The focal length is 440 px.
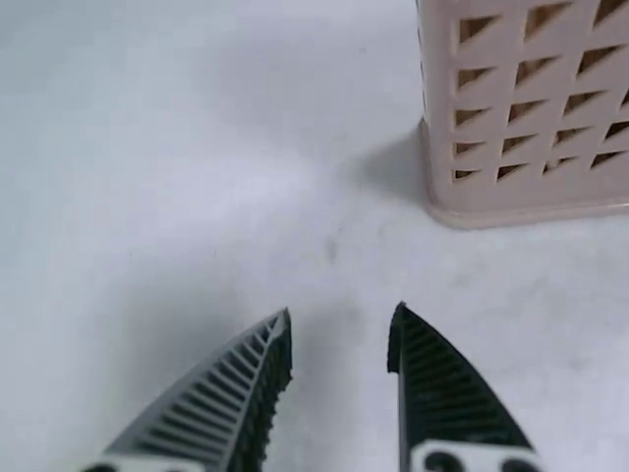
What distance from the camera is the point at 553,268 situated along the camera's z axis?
0.19m

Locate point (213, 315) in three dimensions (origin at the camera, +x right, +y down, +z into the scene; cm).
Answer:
(-5.1, 4.0, 22.7)

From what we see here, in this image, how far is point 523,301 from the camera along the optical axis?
7.26 inches

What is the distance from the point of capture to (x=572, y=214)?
19.1 cm

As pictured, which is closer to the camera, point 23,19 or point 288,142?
point 288,142

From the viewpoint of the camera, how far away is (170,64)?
332mm

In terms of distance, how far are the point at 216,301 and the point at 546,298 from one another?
15.4 centimetres

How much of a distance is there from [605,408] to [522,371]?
0.03 metres

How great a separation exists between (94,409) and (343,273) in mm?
144

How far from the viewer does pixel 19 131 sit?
0.35 metres

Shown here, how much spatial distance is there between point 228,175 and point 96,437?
15.4cm

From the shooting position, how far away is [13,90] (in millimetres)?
385

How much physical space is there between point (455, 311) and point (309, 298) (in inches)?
2.66

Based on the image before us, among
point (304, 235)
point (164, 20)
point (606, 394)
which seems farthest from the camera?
point (164, 20)

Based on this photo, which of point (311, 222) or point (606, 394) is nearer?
point (606, 394)

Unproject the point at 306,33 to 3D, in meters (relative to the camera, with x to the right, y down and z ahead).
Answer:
(-0.005, -0.137, 0.302)

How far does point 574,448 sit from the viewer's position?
0.511ft

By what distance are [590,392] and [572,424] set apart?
1.3 centimetres

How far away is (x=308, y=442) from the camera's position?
0.18 m

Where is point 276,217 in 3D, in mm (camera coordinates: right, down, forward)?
(-21, -10, 244)

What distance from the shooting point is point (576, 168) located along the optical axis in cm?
16.6

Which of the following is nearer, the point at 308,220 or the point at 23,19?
the point at 308,220

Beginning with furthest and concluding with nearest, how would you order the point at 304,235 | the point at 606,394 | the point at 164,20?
the point at 164,20
the point at 304,235
the point at 606,394
